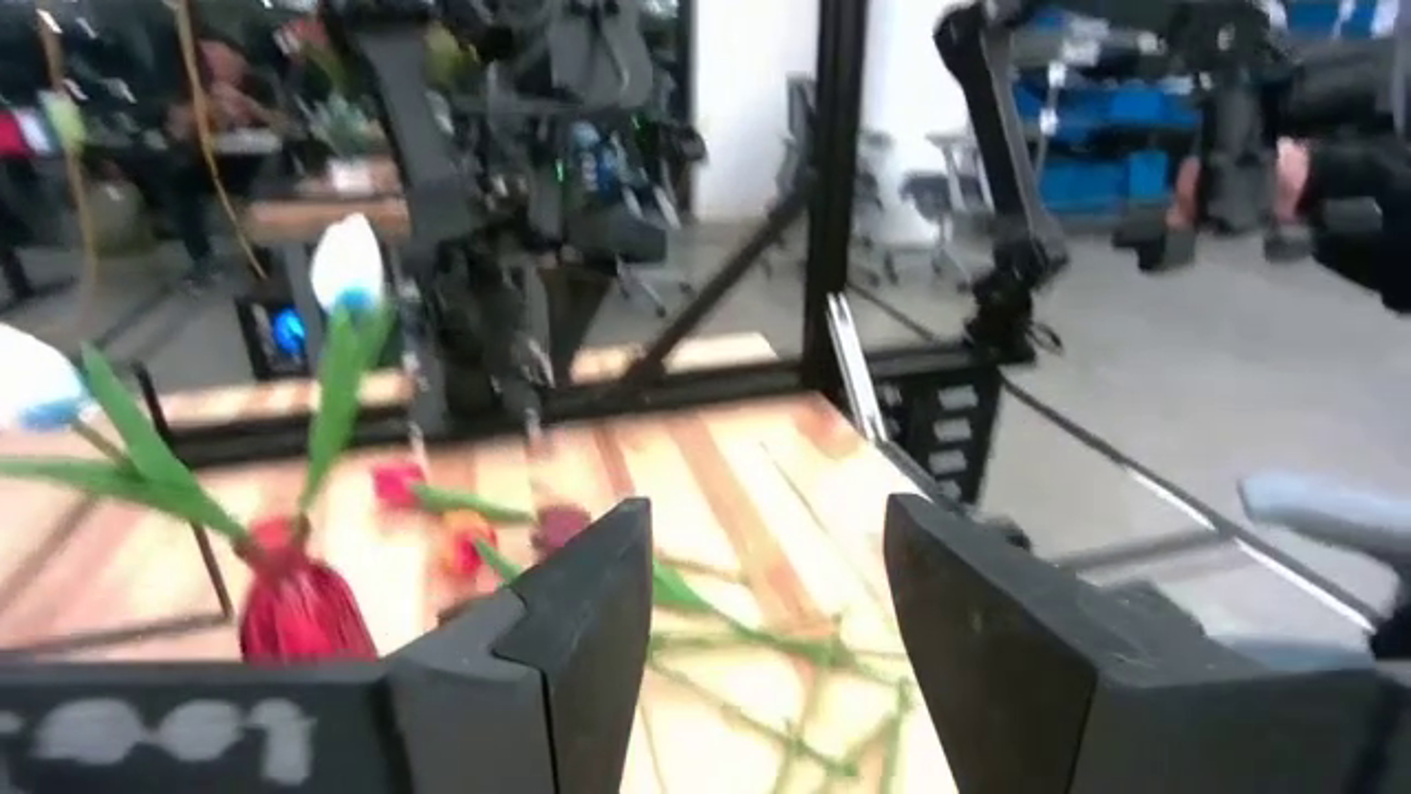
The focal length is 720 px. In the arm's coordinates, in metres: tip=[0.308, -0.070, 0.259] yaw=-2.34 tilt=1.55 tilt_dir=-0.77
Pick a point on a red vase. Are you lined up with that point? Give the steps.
Red vase: pixel (298, 607)
Where the gripper would land if lowered vertically: below the image
Offset right in the image ~ -0.227 m
Offset up in the image ~ 0.212 m
Image right, in the arm's axes = (cos(yaw), sin(yaw)) = (cos(-2.34), sin(-2.34)) = (-0.696, -0.718)
Image up, in the arm's axes = (-sin(yaw), cos(yaw)) = (0.718, -0.696)
Move = offset right * image right + offset up * image up = -0.227 * (-0.696, -0.718) + 0.212 * (0.718, -0.696) = (0.310, 0.015) m
New position = tip + move = (0.308, -0.070) + (0.310, 0.015) = (0.618, -0.055) m
Length of the move = sqrt(0.310**2 + 0.015**2) = 0.310 m
Lined up (within 0.02 m)? 0.310 >= 0.02, so no
